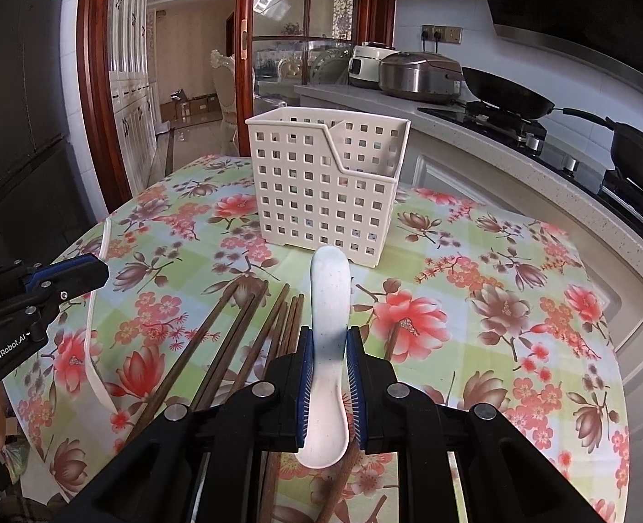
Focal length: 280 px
Length of the straight line joining point x=211, y=267 and point x=183, y=117?
A. 217.6 inches
B. 140.8 inches
C. 91.1 inches

A. 217.6 inches

Estimate the distance that separates point x=466, y=267 and point x=444, y=182.
A. 24.0 inches
B. 16.4 inches
C. 11.3 inches
D. 35.0 inches

B. 16.4 inches

At what distance from the camera does point x=453, y=131 appear?
A. 21.2 inches
B. 46.2 inches

A. 21.2 inches

Which lies at the greater depth: point x=183, y=117 or point x=151, y=150?
A. point x=151, y=150
B. point x=183, y=117

B. point x=183, y=117

Distance from camera: which is greater, point x=466, y=267 or point x=169, y=96?
A. point x=466, y=267
B. point x=169, y=96

B. point x=169, y=96

What's the length of the vector from point x=453, y=131 to point x=151, y=150?
A. 126.3 inches
B. 207.7 inches
C. 76.8 inches

A. 126.3 inches

Report the depth difference of point x=444, y=182 with respect to point x=211, y=267.
A. 8.3 inches
B. 13.7 inches
C. 22.7 inches

B. 13.7 inches

